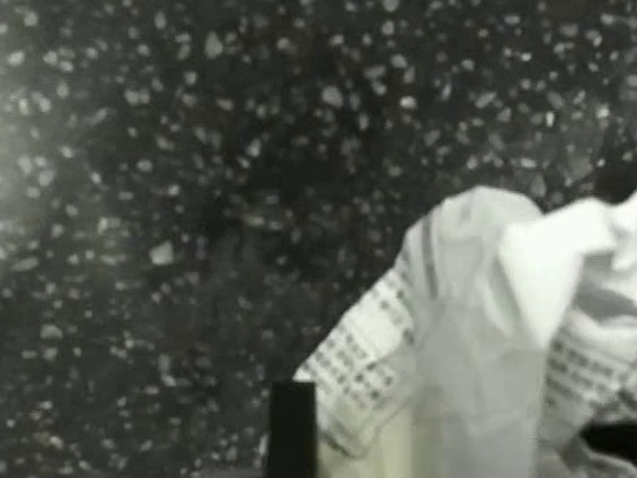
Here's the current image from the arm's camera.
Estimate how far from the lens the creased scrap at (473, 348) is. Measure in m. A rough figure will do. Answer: 0.14 meters.
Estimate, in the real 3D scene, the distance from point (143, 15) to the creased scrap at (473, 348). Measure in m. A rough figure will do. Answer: 0.07 meters.
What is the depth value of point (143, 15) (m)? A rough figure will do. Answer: 0.15 meters.
